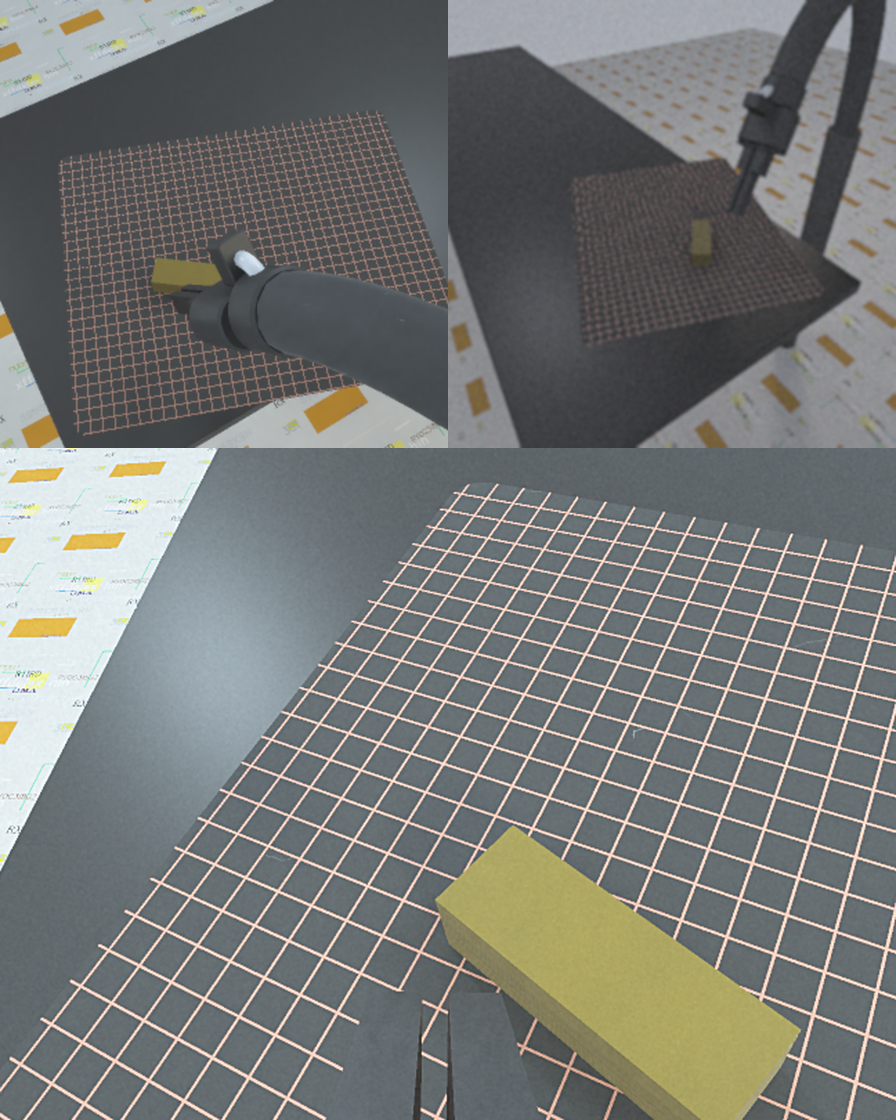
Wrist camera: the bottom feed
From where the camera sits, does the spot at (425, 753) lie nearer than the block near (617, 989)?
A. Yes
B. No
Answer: B
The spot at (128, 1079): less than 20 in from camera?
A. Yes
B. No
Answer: A
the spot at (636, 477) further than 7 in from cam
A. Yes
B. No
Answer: A
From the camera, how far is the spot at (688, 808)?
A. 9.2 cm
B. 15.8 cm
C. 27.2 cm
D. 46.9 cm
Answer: C
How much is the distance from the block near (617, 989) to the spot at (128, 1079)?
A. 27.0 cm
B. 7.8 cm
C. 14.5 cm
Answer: C
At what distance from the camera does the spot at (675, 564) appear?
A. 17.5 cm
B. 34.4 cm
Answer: B
